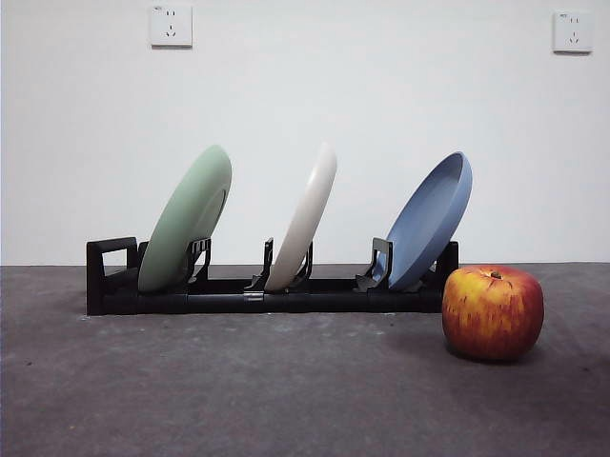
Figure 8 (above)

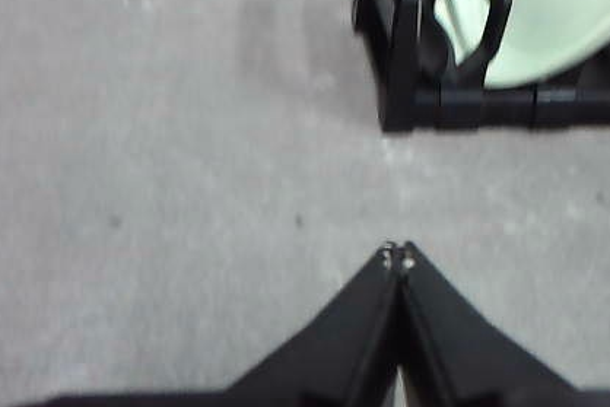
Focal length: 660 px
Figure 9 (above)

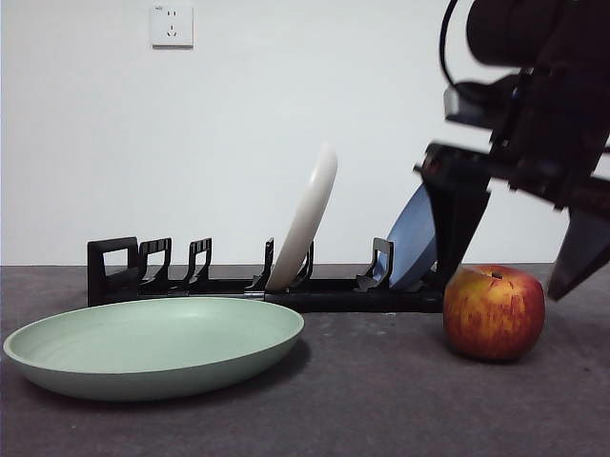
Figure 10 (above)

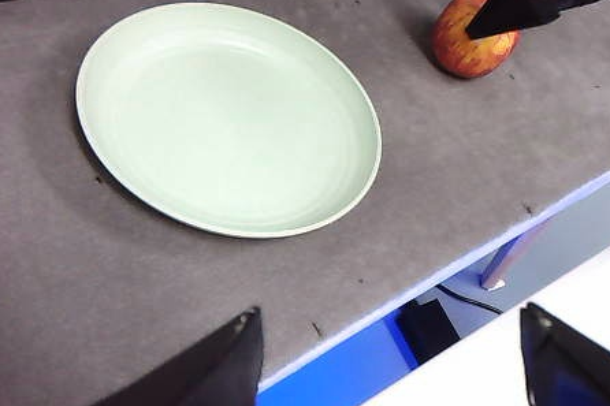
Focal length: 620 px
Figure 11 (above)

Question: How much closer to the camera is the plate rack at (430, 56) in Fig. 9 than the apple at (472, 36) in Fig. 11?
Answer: 6.4 inches

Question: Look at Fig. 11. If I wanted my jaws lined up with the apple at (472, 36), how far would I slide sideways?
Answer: Right 2.7 inches

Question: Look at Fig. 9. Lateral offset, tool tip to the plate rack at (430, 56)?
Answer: Right 0.7 inches

